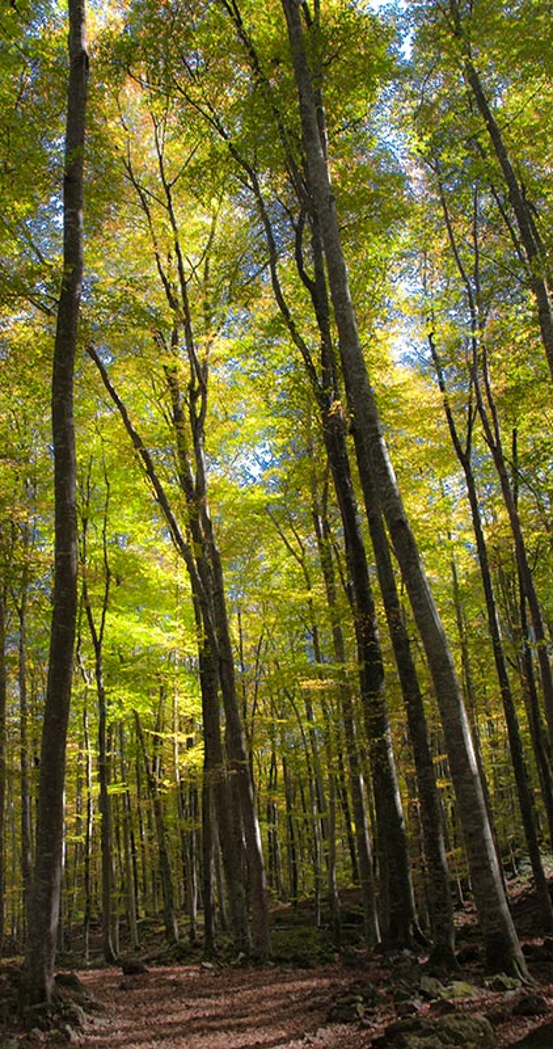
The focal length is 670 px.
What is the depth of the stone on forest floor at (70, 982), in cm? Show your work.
Endpoints: (54, 981), (81, 982)
True size ~ 31.7 cm
Apparent size = sqrt((81 - 54)**2 + (982 - 981)**2) = 27 px
Depth = focal length * true size / apparent size = 670 * 31.7 / 27 = 786.6 cm
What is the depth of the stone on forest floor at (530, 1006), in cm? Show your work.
Endpoints: (513, 1006), (549, 1006)
True size ~ 25.9 cm
Apparent size = 549 - 513 = 36 px
Depth = focal length * true size / apparent size = 670 * 25.9 / 36 = 482.0 cm
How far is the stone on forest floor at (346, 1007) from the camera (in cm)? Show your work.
Endpoints: (328, 1009), (365, 1009)
True size ~ 32.9 cm
Apparent size = 365 - 328 = 37 px
Depth = focal length * true size / apparent size = 670 * 32.9 / 37 = 595.8 cm
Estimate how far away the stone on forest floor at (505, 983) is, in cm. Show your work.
Endpoints: (483, 983), (521, 983)
True size ~ 32.5 cm
Apparent size = 521 - 483 = 38 px
Depth = focal length * true size / apparent size = 670 * 32.5 / 38 = 573.0 cm
